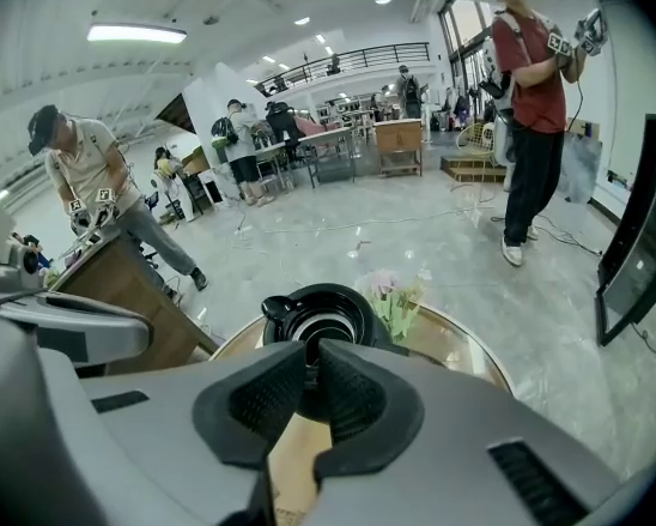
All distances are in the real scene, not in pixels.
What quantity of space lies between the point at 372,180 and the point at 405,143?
0.650m

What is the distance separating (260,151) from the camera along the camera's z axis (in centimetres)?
241.0

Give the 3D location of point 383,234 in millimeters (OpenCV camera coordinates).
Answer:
(422, -214, 1329)

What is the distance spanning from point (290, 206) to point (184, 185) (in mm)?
2601

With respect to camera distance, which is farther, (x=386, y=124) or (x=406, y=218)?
(x=386, y=124)

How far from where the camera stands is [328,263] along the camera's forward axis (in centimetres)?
121.0

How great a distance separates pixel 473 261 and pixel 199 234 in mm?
3132

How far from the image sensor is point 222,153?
8.344ft

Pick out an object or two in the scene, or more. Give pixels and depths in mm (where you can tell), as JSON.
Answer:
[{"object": "round wooden table", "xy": [461, 344], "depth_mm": 276}, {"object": "black monitor", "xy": [651, 223]}, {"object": "black teapot", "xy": [319, 316], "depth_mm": 165}]

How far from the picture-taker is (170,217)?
349.5 centimetres

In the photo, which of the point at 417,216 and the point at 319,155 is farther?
the point at 319,155

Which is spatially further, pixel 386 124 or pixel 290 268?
pixel 386 124

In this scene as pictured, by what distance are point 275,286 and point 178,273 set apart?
1.322m

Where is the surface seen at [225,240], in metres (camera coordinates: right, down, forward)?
(-1.178, -0.252, 1.879)

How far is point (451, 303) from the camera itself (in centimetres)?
79.4

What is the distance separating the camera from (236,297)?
44.54 inches

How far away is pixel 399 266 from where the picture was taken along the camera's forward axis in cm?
105.5

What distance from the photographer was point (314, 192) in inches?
95.14
